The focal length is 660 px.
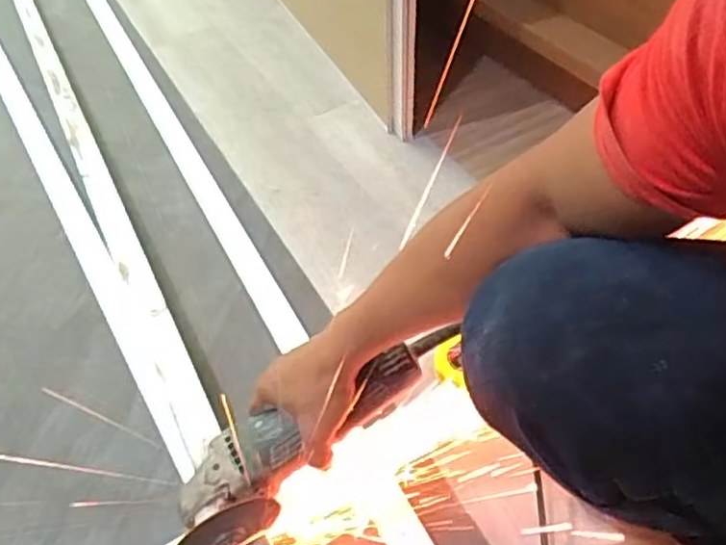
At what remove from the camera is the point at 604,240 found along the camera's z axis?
41.0cm

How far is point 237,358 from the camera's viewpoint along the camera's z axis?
2.933ft

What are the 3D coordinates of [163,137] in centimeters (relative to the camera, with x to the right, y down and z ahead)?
(-37.6, -25.8, 126.6)

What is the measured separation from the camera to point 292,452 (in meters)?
0.617

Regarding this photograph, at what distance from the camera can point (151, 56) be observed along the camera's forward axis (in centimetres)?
152.5

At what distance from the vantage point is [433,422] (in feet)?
2.375

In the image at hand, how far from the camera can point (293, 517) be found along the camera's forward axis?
2.243 feet

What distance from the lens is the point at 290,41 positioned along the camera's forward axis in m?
1.514

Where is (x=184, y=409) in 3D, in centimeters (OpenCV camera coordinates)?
(-19.5, 14.9, 75.0)

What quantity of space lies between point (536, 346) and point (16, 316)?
33.97 inches

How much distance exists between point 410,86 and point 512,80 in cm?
24.8

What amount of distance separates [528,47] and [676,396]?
851 millimetres

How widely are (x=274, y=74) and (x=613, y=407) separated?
3.929 ft

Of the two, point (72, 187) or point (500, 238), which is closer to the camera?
point (500, 238)

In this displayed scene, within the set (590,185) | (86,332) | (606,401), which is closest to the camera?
(606,401)

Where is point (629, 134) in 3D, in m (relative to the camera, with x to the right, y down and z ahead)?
(0.144, -0.075, 0.345)

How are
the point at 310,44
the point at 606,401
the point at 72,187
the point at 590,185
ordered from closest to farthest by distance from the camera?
1. the point at 606,401
2. the point at 590,185
3. the point at 72,187
4. the point at 310,44

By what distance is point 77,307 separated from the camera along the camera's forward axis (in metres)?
0.977

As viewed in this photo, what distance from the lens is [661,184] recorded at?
34.2cm

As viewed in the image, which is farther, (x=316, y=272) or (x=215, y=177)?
(x=215, y=177)

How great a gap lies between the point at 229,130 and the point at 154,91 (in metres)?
0.246

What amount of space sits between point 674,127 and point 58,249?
1030 mm

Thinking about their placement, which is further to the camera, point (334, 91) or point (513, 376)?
point (334, 91)
